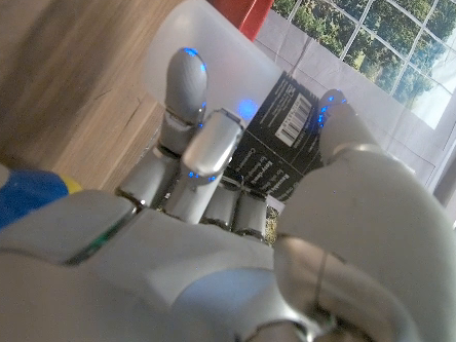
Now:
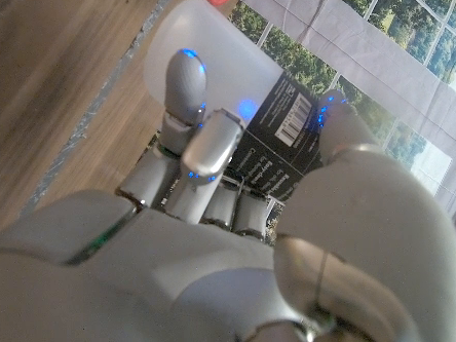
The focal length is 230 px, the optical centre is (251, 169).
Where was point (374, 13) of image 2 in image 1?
[348, 55]
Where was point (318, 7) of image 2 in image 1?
[302, 51]
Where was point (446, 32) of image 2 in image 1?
[408, 68]
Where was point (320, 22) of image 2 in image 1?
[304, 63]
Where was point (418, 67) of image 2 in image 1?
[385, 96]
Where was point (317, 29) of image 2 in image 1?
[302, 68]
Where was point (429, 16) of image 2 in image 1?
[394, 56]
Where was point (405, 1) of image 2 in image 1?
[373, 44]
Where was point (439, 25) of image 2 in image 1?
[402, 62]
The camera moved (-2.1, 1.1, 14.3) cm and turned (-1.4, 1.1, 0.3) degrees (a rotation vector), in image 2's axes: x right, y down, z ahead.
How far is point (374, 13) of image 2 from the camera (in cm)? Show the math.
In image 1: (348, 55)
Lens distortion: small, but non-square pixels can throw off triangulation
Depth by eye: about 58.3 cm
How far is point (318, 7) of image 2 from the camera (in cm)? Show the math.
In image 1: (302, 51)
Lens distortion: small, but non-square pixels can throw off triangulation
Depth by eye: about 55.6 cm
